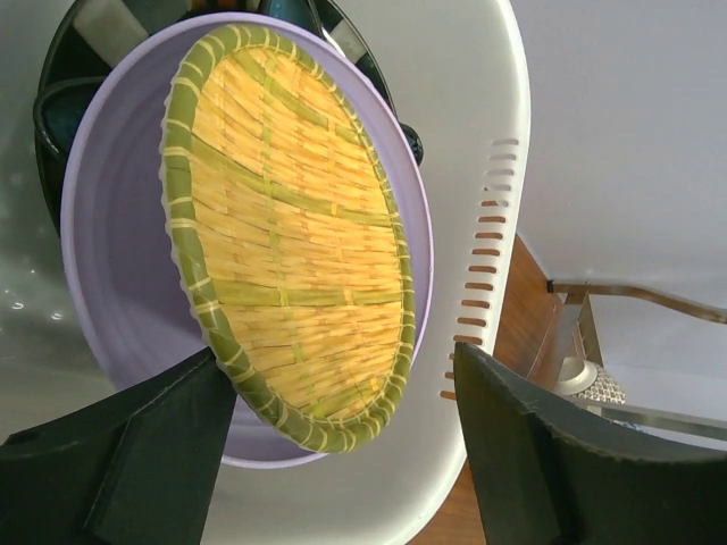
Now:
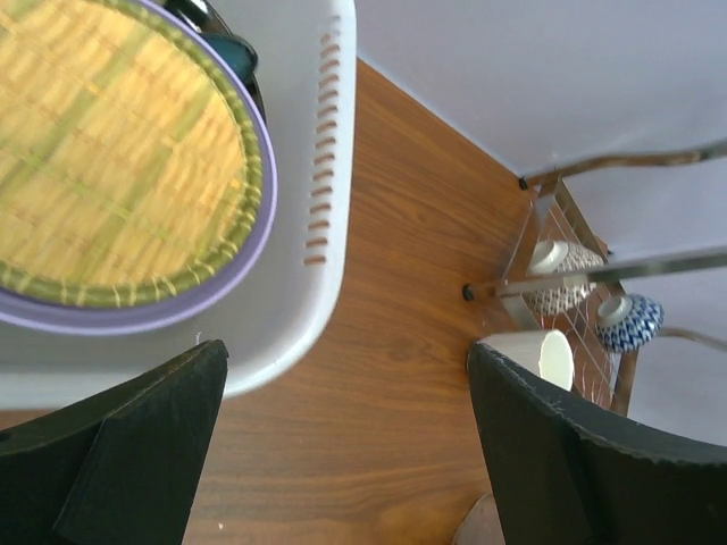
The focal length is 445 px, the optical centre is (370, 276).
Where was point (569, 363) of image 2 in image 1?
hidden
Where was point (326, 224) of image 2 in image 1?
hidden
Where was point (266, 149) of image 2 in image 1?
[423, 263]
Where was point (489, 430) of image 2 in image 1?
on the gripper
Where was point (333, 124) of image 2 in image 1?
[491, 252]
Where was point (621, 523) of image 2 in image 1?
on the gripper
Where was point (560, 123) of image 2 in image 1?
[610, 248]
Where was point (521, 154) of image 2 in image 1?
[560, 262]
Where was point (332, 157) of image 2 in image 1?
[485, 287]
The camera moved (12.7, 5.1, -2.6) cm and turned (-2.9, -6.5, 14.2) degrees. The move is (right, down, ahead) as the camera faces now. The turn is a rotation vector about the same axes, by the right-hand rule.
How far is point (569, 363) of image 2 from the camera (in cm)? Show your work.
Match in image 1: hidden, so can't triangulate
Depth: about 54.3 cm
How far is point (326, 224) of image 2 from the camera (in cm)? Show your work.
Match in image 1: hidden, so can't triangulate
Depth: about 28.7 cm
